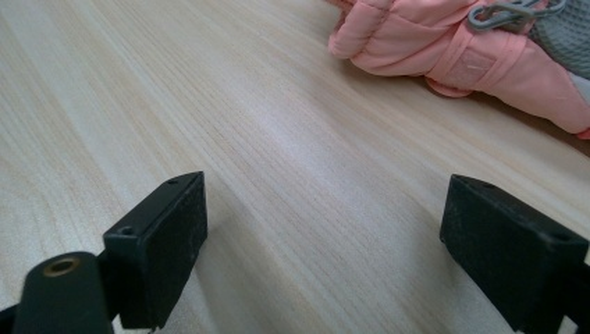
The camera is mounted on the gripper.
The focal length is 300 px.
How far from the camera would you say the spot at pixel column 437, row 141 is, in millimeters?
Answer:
approx. 120 millimeters
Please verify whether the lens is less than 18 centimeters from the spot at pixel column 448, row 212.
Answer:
yes
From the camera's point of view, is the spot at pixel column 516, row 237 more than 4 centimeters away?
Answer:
yes
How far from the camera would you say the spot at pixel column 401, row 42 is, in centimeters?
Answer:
approx. 10.5 centimeters
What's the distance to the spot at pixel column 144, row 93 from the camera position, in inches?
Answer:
approx. 5.2 inches
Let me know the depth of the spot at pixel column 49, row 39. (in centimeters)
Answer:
approx. 15.1 centimeters
